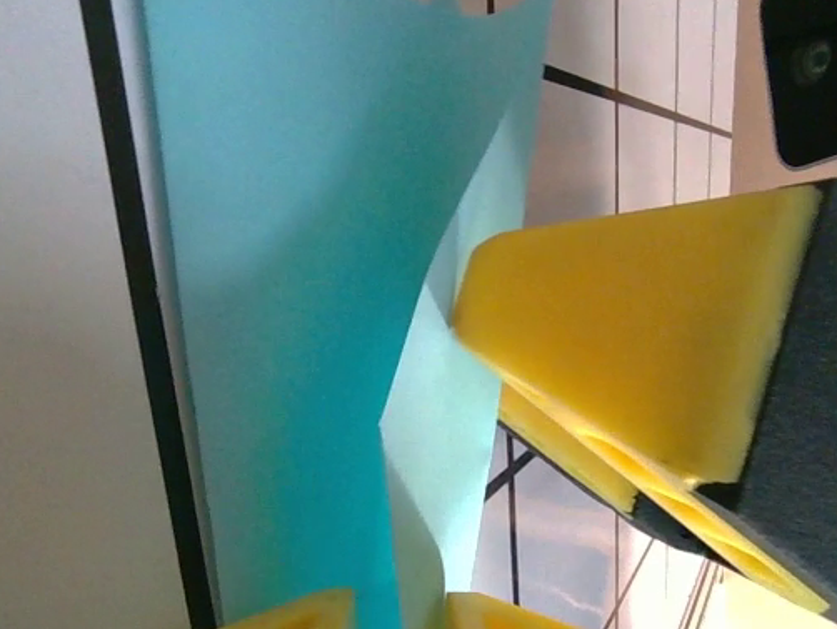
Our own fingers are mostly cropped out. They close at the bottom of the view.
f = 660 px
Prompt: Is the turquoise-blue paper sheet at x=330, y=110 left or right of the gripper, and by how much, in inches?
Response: left by 0.4 in

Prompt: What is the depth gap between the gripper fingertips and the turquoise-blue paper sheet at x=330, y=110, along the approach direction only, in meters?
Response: 0.041 m

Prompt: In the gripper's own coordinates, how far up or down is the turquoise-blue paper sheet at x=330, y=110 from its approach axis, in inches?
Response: up by 2.5 in

